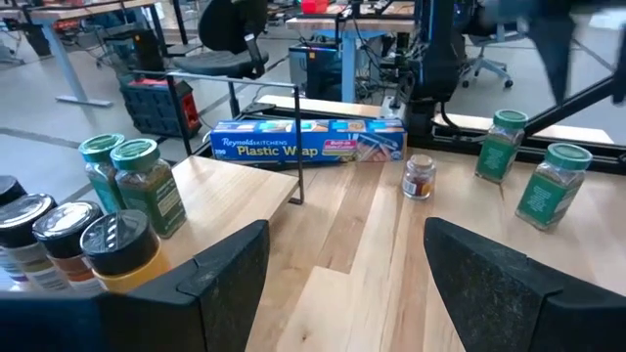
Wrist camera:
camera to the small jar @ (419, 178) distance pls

Approximately 46.2 centimetres.

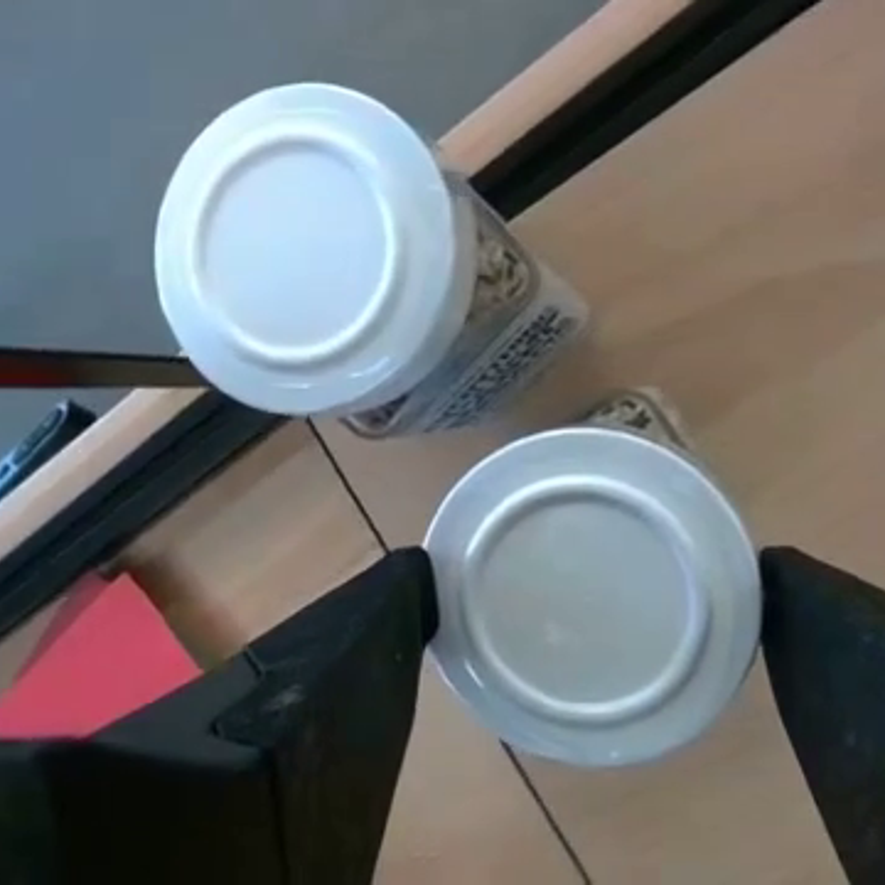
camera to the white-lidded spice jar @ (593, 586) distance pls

Approximately 10.2 centimetres.

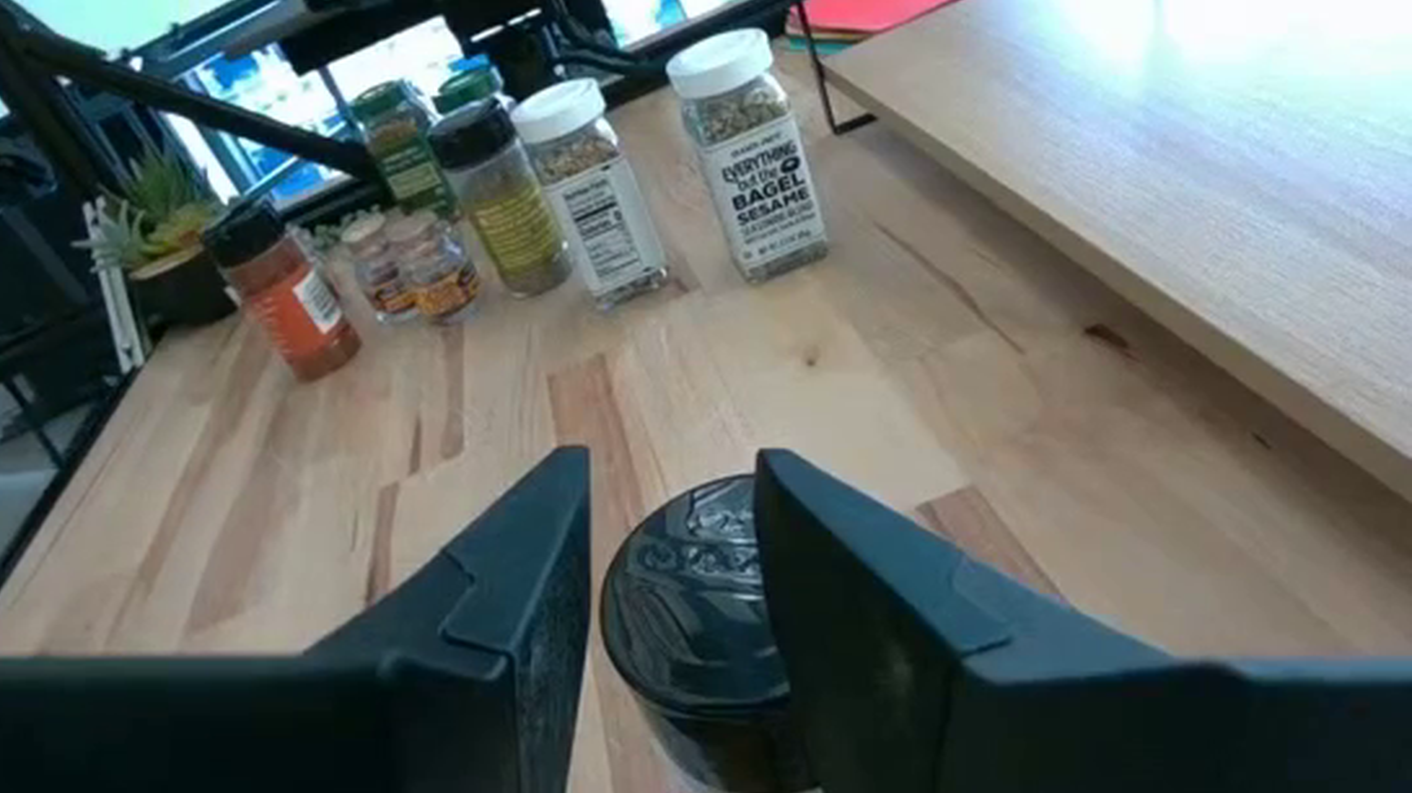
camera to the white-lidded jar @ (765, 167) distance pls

Approximately 37.2 centimetres.

